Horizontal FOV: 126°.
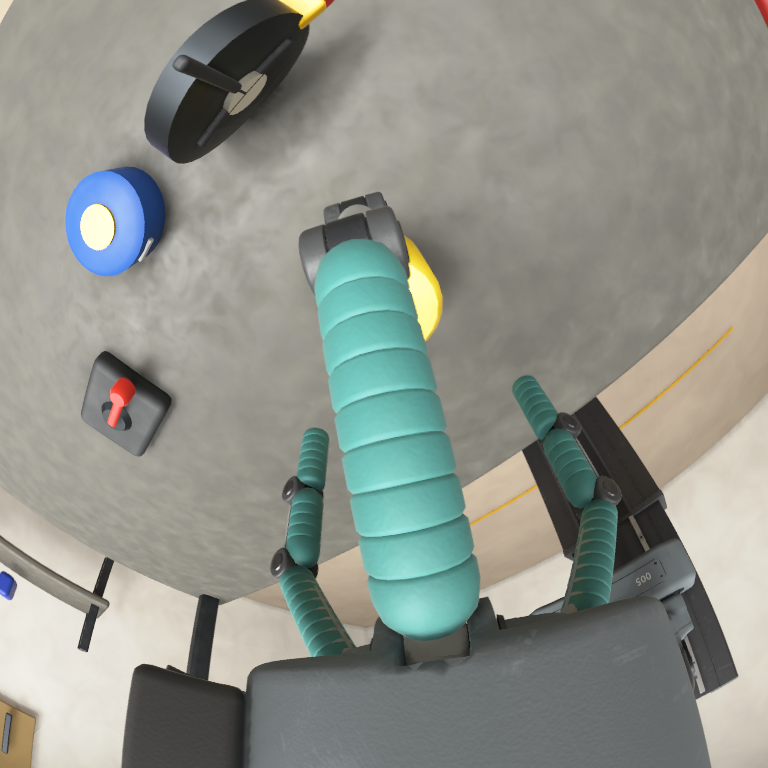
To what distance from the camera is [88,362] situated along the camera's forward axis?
34.9cm

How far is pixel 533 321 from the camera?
1.192 feet

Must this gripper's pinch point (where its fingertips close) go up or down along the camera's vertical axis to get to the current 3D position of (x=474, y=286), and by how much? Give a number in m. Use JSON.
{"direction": "up", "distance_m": 0.087}

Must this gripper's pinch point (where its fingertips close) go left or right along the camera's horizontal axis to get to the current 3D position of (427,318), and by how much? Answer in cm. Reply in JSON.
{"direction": "right", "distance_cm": 2.2}

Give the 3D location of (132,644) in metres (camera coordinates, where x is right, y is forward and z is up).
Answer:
(-2.087, 1.775, -2.162)

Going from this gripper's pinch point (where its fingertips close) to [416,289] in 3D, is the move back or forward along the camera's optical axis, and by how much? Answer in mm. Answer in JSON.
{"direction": "forward", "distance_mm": 66}

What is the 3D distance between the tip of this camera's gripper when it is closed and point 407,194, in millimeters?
187

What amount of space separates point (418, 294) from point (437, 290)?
0.015m

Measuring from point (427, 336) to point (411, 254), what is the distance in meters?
0.064

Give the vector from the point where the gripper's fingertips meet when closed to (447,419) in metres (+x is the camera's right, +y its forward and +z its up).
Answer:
(0.071, 0.267, -0.058)

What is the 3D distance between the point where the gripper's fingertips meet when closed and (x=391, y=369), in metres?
0.131

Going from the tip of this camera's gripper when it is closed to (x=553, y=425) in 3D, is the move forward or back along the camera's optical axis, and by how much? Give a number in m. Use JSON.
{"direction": "back", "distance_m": 0.018}

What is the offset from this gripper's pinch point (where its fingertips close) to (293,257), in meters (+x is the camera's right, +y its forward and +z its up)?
(-0.096, 0.131, 0.107)

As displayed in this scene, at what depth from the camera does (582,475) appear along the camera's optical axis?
5.00 inches

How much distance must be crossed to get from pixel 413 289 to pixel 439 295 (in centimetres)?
2.1

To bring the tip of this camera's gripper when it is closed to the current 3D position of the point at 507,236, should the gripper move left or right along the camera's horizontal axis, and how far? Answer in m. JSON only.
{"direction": "right", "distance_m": 0.110}

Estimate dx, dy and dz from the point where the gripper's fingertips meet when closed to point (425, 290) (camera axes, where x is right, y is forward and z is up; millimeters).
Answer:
(19, 67, 55)

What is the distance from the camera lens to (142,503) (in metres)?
0.537

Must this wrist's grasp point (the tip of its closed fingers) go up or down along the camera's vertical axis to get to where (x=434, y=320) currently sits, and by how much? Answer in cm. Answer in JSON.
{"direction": "up", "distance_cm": 3.6}

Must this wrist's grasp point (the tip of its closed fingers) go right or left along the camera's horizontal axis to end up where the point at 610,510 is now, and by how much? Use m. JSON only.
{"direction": "right", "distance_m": 0.079}
